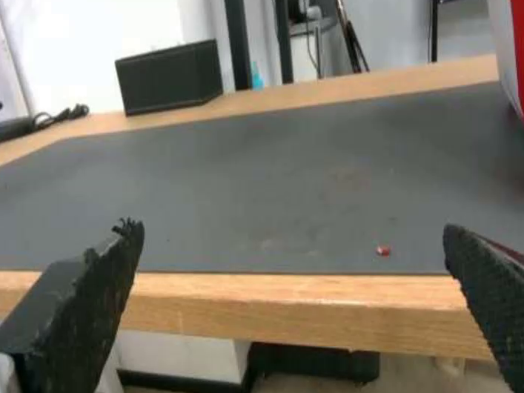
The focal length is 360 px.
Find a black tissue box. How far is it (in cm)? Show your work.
Pixel: (168, 77)
Endpoints: (120, 89), (220, 69)
Size in the image = √((220 − 120)² + (89 − 69)²) = 102 px
Physical size ≈ 23.3 cm
Depth = focal length × physical size / size in the image = 360 × 23.3 / 102 = 82.2 cm
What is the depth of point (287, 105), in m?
0.63
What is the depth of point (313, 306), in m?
0.23
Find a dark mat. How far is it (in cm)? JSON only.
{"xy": [265, 167], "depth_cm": 39.8}
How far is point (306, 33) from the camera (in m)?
1.95
